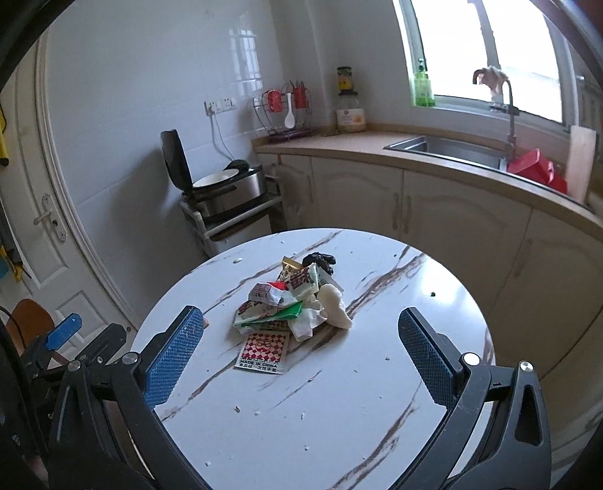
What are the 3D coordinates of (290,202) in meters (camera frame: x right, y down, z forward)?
(-0.036, -0.204, 1.154)

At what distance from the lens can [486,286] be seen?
21.60 inches

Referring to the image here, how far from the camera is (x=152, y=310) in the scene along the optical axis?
367 mm

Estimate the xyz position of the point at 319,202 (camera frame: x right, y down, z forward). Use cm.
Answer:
(9.2, -17.8, 100.3)

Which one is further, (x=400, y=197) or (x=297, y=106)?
(x=297, y=106)

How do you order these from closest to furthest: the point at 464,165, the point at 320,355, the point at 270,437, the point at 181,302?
the point at 270,437 < the point at 320,355 < the point at 181,302 < the point at 464,165

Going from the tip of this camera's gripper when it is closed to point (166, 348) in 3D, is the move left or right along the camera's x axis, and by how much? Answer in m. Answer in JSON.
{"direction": "left", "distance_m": 0.051}

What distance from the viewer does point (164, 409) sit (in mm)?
205

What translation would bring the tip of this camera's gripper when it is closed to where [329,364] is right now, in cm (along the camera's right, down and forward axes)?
(3.6, 10.9, 12.0)

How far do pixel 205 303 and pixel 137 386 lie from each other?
34.6 centimetres

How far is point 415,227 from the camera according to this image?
69.3 centimetres

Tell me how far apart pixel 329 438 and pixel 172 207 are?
3.734 ft

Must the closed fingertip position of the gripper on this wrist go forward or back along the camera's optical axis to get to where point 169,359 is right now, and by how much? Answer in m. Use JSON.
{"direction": "back", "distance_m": 0.059}

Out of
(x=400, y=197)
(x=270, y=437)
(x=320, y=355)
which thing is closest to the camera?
(x=270, y=437)

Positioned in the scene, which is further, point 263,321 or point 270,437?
point 263,321

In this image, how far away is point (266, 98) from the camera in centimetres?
102.1

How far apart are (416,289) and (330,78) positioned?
1.25 metres

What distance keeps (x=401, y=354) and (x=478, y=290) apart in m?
0.58

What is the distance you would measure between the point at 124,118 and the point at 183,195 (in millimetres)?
501

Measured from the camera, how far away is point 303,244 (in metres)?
0.47

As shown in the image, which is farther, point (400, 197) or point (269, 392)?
point (400, 197)

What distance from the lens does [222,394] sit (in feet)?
0.75

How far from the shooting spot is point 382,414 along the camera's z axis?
183 millimetres

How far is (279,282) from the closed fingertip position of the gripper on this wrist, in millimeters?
193

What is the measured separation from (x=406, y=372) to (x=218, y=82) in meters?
1.33

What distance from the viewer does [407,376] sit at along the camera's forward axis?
0.21m

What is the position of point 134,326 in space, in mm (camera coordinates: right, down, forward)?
(-925, 472, 1009)
